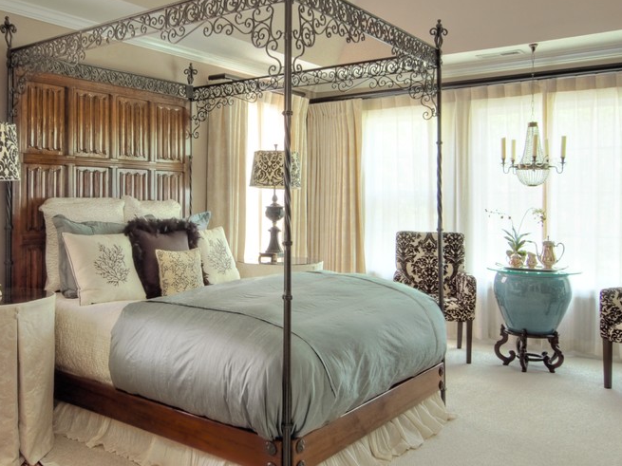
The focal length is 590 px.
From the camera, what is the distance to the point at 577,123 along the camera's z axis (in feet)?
16.8

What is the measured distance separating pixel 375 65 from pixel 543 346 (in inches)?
113

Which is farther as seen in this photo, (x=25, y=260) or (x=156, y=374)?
(x=25, y=260)

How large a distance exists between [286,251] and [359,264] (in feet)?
12.5

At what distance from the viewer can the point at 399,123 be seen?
5971 millimetres

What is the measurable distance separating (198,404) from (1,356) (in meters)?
0.97

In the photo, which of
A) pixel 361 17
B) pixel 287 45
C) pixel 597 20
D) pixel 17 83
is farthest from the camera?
pixel 597 20

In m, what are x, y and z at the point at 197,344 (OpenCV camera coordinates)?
(-0.51, 0.50, 2.64)

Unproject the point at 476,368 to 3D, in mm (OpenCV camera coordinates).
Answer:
(1258, 1037, 4711)

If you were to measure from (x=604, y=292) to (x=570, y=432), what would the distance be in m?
1.25

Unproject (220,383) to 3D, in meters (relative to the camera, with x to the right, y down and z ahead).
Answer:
(-0.38, 0.64, 2.52)

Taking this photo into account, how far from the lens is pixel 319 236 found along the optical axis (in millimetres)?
6440

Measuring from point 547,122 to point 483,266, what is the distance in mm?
1379

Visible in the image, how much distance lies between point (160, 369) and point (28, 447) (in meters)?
0.74

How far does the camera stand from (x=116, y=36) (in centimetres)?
307

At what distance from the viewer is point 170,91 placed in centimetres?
469

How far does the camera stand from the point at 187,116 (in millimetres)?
4889

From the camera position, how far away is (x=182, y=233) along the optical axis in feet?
12.9

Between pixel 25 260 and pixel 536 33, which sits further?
pixel 536 33

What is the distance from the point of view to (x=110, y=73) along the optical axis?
4.17 meters

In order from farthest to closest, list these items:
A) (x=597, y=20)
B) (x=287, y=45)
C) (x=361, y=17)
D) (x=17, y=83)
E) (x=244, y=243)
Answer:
(x=244, y=243), (x=597, y=20), (x=17, y=83), (x=361, y=17), (x=287, y=45)

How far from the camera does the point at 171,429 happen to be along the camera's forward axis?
2.72m

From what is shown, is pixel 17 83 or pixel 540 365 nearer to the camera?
pixel 17 83
